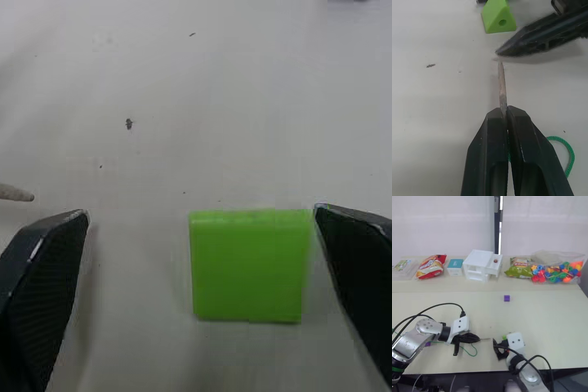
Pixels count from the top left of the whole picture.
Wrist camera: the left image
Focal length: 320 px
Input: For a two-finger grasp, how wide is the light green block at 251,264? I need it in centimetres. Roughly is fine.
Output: 3 centimetres
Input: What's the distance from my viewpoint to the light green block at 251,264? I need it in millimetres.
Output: 80 millimetres
